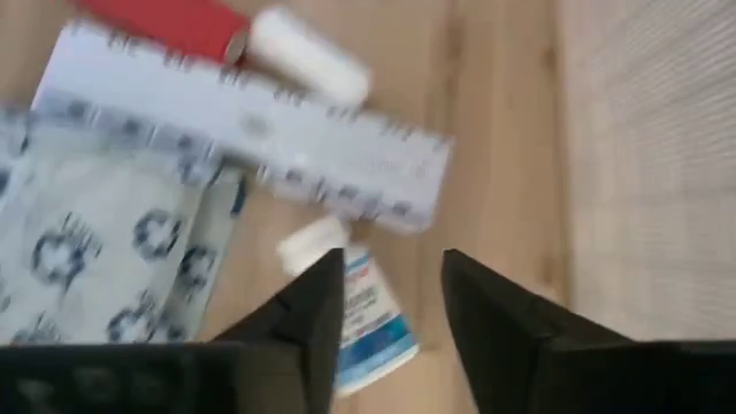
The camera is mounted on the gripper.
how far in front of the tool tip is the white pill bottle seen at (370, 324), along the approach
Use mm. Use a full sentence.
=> Looking down the gripper's axis, the fingertips are behind the white pill bottle seen at (370, 324) by 55 mm.
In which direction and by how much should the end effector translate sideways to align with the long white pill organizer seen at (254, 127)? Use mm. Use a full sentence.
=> Lining my fingers up with the long white pill organizer seen at (254, 127) takes a sideways move of 72 mm to the left.
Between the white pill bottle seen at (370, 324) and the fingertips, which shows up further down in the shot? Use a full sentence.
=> In the shot, the white pill bottle seen at (370, 324) appears further down.
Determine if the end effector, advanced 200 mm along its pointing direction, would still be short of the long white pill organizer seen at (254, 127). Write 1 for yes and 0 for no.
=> 0
